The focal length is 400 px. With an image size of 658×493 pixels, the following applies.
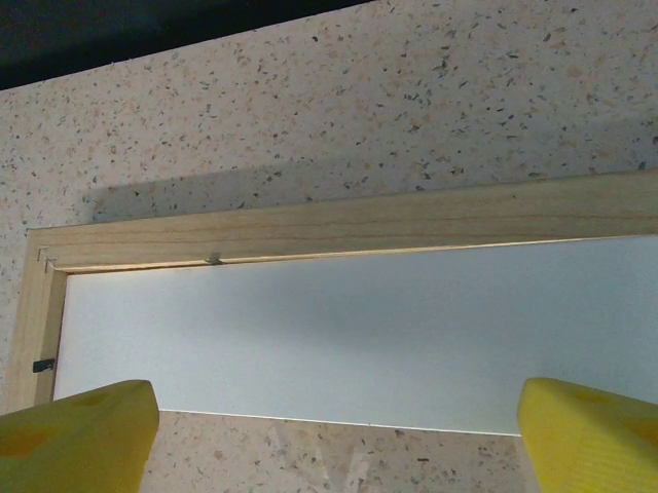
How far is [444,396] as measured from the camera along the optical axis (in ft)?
0.37

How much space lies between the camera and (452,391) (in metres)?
0.11

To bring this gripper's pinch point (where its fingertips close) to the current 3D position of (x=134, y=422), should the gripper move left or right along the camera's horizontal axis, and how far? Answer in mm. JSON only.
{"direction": "left", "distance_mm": 43}

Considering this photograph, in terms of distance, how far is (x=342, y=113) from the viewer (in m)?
0.16

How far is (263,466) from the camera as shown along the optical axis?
14.4cm

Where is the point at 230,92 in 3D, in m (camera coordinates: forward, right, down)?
(0.180, -0.045, -0.071)

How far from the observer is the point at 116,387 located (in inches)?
3.32

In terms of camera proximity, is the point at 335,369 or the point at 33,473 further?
the point at 335,369

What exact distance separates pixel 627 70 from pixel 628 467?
0.13m

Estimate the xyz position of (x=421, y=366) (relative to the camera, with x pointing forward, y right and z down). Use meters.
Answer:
(0.115, 0.026, 0.033)

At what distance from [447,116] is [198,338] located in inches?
4.72

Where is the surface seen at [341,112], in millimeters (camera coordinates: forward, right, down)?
(161, 5, -56)

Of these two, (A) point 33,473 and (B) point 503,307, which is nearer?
(A) point 33,473

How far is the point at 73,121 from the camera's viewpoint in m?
0.21

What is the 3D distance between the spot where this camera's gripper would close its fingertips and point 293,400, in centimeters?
3.6

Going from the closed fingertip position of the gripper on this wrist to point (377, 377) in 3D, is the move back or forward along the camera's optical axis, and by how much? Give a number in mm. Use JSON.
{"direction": "forward", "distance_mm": 25}

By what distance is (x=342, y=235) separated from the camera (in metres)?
0.12

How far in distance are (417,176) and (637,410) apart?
0.10 m

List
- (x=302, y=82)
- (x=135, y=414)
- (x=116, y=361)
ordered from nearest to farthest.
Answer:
(x=135, y=414) → (x=116, y=361) → (x=302, y=82)

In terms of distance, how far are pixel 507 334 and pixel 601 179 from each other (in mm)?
49

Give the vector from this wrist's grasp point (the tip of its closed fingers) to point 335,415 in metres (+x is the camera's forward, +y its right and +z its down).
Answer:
(0.027, 0.000, 0.015)

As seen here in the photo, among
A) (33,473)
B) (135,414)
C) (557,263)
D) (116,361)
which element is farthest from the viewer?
(116,361)

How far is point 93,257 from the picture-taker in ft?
0.51

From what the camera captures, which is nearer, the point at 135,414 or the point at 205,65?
the point at 135,414

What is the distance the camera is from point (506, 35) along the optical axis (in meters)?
0.15

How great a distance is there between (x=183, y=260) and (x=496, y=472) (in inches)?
4.84

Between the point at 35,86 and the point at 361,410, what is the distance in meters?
0.25
